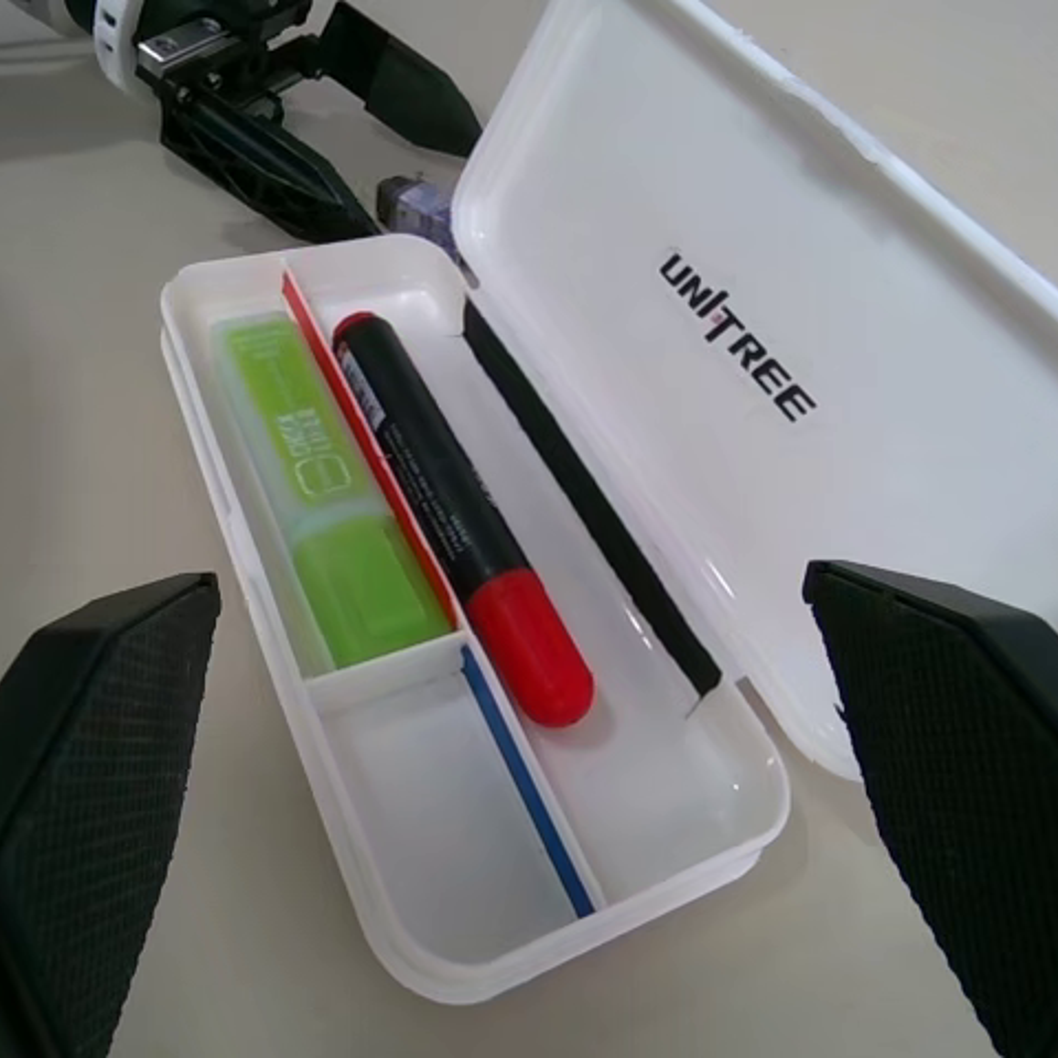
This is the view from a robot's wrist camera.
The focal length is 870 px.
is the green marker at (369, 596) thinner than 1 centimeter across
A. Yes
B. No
B. No
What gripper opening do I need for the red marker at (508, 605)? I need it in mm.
17 millimeters.
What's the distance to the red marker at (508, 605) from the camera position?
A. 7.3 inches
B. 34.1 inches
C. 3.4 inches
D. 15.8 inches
A. 7.3 inches
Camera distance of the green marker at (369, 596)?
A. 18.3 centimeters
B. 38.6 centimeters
A. 18.3 centimeters
